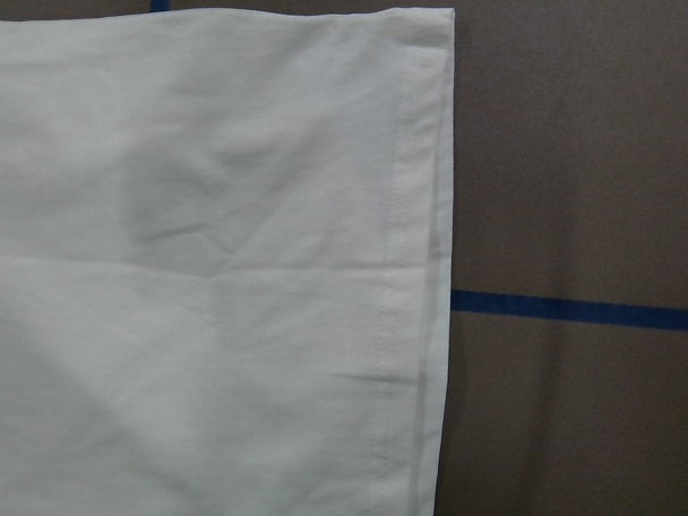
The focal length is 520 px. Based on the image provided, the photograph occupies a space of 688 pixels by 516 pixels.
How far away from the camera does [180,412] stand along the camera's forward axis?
25.5 cm

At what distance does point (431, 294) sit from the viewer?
0.802 ft

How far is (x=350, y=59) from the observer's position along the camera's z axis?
0.26 meters

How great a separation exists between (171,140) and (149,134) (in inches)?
0.47

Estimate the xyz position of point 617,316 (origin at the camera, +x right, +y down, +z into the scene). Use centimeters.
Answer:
(12.6, 2.7, 24.0)

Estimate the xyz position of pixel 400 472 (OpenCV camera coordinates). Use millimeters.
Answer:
(26, 99, 241)

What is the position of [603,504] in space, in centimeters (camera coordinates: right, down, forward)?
(11.9, 11.3, 23.8)

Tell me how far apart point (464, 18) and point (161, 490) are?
273 millimetres

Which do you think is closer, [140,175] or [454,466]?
[454,466]

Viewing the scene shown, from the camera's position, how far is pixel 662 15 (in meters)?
0.24

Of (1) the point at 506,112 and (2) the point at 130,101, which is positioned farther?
(2) the point at 130,101

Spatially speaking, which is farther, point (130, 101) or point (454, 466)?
point (130, 101)

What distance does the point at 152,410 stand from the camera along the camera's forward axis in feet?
0.84

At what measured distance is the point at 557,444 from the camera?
0.24 meters

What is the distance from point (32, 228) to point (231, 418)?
143 millimetres

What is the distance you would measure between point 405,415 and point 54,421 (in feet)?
0.57

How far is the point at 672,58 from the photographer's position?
0.793ft

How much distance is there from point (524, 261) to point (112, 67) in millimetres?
231

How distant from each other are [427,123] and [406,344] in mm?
105

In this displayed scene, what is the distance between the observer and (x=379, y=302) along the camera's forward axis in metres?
0.25

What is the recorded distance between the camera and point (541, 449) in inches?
9.53
